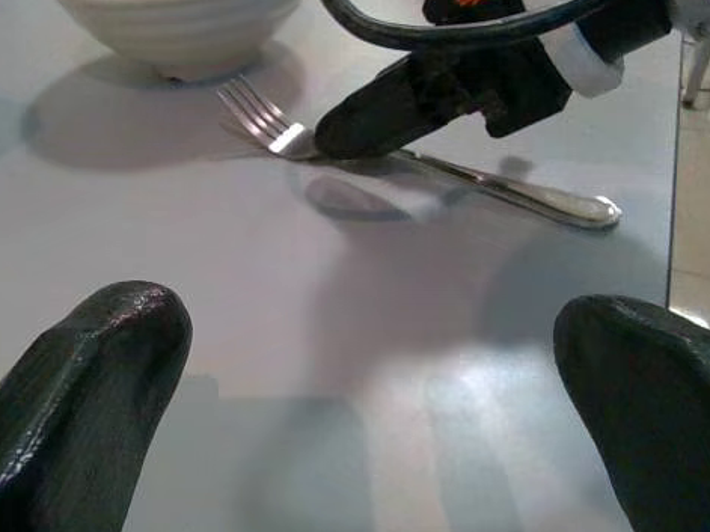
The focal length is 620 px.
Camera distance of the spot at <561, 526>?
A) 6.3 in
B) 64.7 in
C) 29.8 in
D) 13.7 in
A
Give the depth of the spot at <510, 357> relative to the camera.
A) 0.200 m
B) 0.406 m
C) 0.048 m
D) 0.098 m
A
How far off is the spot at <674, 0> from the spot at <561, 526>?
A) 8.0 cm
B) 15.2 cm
B
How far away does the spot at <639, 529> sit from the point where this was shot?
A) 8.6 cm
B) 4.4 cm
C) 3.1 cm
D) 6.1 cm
A
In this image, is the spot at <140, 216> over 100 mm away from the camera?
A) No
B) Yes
B
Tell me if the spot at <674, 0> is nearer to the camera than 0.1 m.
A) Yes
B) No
B
